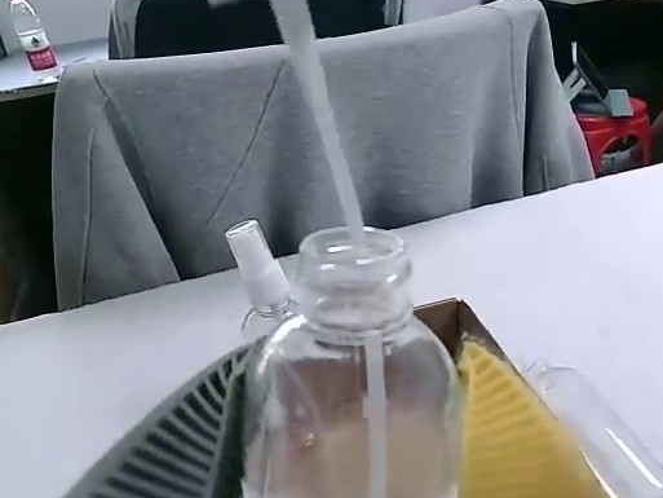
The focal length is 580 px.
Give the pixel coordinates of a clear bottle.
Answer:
(350, 437)

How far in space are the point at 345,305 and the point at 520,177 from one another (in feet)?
1.866

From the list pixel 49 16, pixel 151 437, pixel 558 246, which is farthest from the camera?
pixel 49 16

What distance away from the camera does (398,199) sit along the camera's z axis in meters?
0.619

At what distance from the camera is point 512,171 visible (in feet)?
2.043

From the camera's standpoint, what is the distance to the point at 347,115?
0.563 meters

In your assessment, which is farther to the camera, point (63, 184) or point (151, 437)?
point (63, 184)

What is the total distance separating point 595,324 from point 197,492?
15.33 inches

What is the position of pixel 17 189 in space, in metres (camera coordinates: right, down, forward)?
(-0.870, -0.165, 1.621)

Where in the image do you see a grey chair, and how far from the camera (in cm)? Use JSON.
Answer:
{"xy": [306, 154], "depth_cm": 57.6}

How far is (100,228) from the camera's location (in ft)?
1.945

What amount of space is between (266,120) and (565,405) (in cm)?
35.9

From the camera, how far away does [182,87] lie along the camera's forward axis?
0.533 metres

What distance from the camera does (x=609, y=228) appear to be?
51.2cm

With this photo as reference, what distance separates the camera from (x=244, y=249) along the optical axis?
32.3 centimetres

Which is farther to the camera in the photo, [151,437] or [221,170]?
[221,170]

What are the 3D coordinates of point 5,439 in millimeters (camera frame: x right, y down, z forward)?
(-232, 135, 420)

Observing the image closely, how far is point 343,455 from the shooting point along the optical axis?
103 millimetres

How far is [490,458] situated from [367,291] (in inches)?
1.28
